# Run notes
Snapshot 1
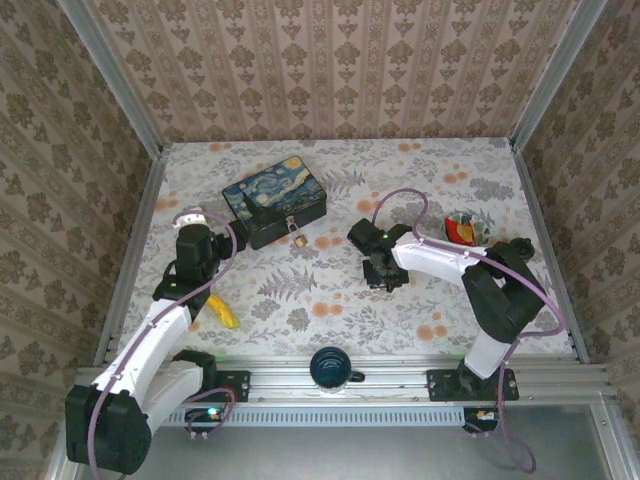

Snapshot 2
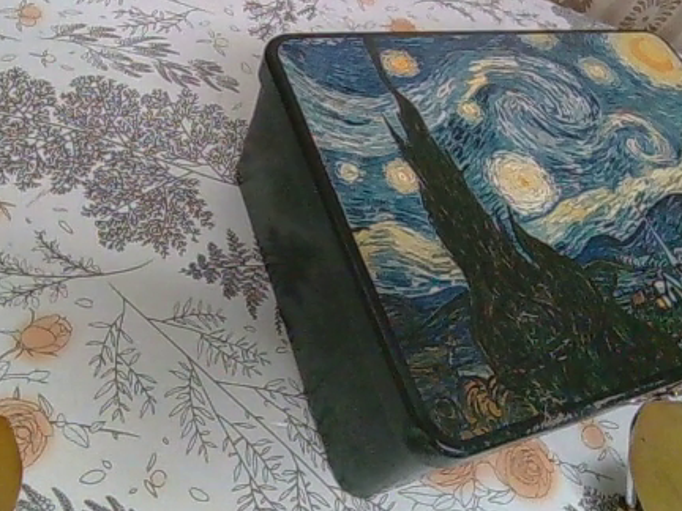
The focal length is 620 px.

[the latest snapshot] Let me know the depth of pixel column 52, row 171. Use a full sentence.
From where the picture was taken, pixel column 52, row 171 is about 29 centimetres away.
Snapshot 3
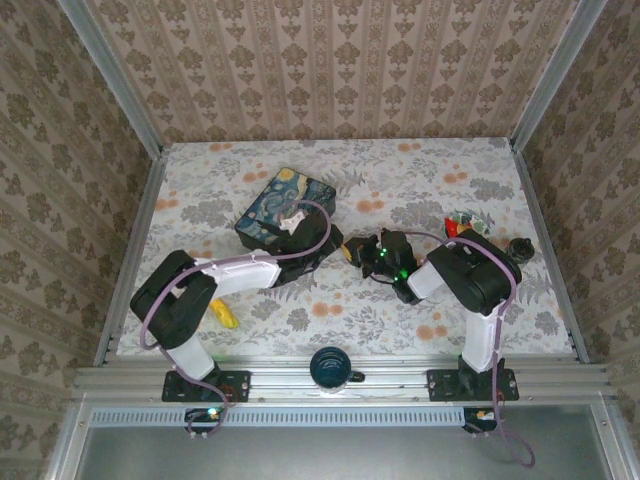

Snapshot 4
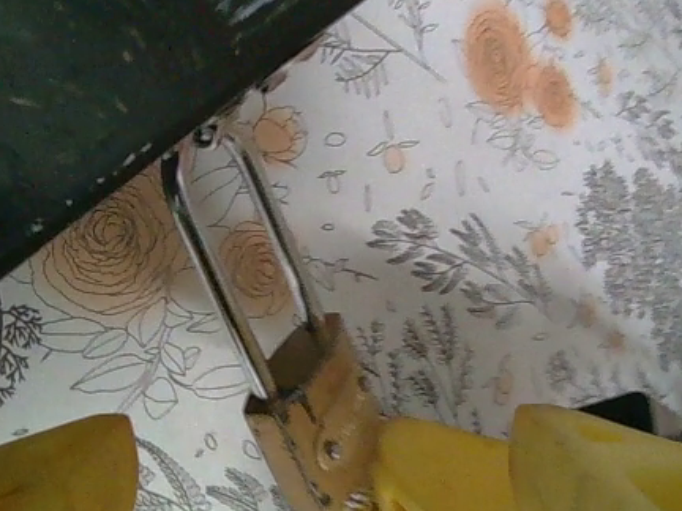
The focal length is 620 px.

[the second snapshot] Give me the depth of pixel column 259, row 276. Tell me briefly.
Pixel column 259, row 276 sits 29 centimetres from the camera.
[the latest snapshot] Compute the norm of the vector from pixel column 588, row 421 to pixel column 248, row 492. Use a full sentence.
Measured point to point, pixel column 588, row 421 and pixel column 248, row 492 are 11 centimetres apart.
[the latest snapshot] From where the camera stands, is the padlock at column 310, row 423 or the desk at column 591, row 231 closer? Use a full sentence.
Of the padlock at column 310, row 423 and the desk at column 591, row 231, the one in front from the camera's view is the padlock.
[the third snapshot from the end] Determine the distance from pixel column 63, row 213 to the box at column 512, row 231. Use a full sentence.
distance from pixel column 63, row 213 to the box at column 512, row 231 is roughly 20 centimetres
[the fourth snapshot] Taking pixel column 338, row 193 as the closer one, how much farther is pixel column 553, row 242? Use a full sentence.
Seen from the camera, pixel column 553, row 242 lies further off than pixel column 338, row 193 by about 8 centimetres.
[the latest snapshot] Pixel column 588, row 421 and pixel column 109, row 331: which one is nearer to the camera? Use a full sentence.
Of the two, pixel column 588, row 421 and pixel column 109, row 331, the one nearest the camera is pixel column 588, row 421.
